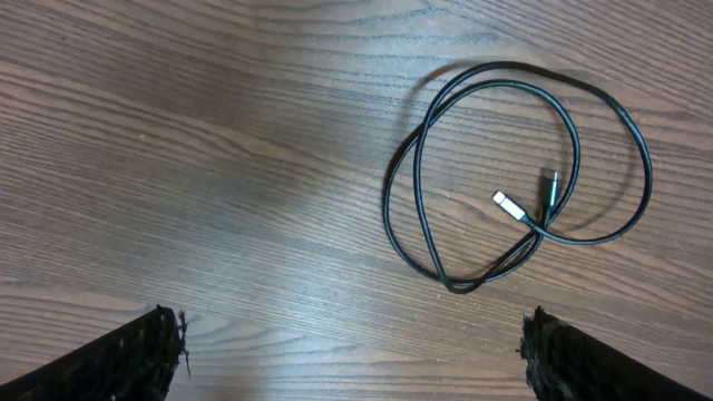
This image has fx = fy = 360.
[request] Is the spot at pixel column 159, row 296 or the spot at pixel column 204, row 79 the nearer one?
[reply] spot at pixel column 204, row 79
[request] The spot at pixel column 296, row 325 and the spot at pixel column 107, row 215: which one is nearer to the camera?
[reply] spot at pixel column 107, row 215
[request] Is the spot at pixel column 671, row 251 out past 50 cm from the camera?
[reply] No
